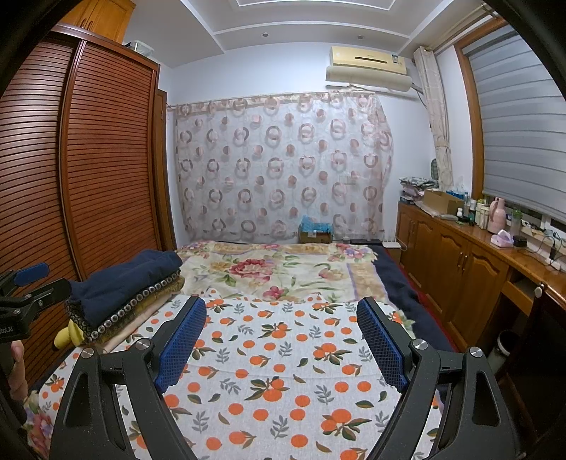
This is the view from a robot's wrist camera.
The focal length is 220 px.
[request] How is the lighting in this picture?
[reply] Bright and fairly even
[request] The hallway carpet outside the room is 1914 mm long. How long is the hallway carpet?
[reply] 1914 mm
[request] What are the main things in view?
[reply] Bed, curtains, wardrobe, wooden cabinets, air conditioner, window blind
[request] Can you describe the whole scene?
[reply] This is a bedroom with a bed covered in a floral sheet and a patterned curtain hanging behind it. A tall slatted wooden wardrobe stands on the left, and wooden cabinets with items on top run along the right under a window. Black gripper fingers with blue inner pads reach in from the bottom of the picture.
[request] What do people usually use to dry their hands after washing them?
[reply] A towel
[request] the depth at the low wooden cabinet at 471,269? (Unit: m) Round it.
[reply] around 1.0 metres
